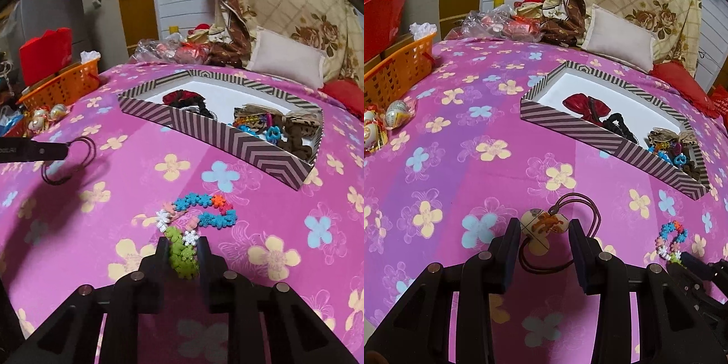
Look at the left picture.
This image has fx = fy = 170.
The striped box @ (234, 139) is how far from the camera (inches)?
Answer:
About 6.9 in.
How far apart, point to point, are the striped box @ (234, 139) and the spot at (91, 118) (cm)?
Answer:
The distance is about 30.3 cm.
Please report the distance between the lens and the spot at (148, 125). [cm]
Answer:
Maybe 26.0 cm.
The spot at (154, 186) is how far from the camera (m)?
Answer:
0.171 m or so.
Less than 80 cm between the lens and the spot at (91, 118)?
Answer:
yes
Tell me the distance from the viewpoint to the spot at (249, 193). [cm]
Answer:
Estimated at 15.7 cm.
